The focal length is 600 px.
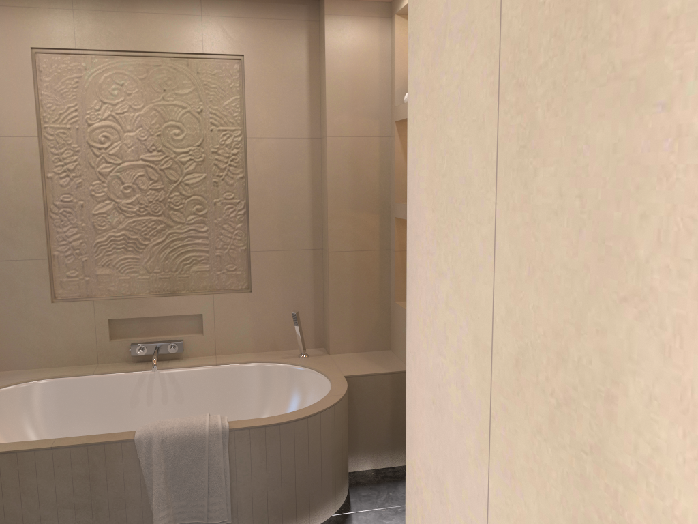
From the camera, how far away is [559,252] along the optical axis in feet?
1.19

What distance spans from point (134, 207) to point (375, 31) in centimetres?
164

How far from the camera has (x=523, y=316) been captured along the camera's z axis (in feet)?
1.33

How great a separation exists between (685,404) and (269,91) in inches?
130

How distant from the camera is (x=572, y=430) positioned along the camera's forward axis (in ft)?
1.17

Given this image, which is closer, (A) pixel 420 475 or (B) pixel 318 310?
(A) pixel 420 475

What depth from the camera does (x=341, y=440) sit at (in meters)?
2.85

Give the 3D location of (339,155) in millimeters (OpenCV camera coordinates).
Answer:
(-55, -588, 3354)

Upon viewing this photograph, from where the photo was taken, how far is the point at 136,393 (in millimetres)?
3239

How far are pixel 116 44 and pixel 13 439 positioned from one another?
207 centimetres

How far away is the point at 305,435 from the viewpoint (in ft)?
8.62

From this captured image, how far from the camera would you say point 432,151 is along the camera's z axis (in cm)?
56

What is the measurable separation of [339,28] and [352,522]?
249 cm

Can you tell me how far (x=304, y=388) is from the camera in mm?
3289

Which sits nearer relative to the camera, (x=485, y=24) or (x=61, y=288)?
(x=485, y=24)

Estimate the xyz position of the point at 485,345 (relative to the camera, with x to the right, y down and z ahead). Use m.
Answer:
(0.11, 0.06, 0.47)

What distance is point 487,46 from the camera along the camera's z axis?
443 millimetres

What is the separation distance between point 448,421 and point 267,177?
300 centimetres

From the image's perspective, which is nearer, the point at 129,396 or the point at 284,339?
the point at 129,396

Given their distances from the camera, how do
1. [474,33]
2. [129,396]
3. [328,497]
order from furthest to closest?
1. [129,396]
2. [328,497]
3. [474,33]

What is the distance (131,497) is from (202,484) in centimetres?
29

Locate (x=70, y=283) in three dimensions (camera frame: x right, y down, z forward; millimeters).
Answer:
(-1518, 117, 3294)

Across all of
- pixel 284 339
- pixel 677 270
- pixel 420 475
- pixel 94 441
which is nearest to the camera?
pixel 677 270
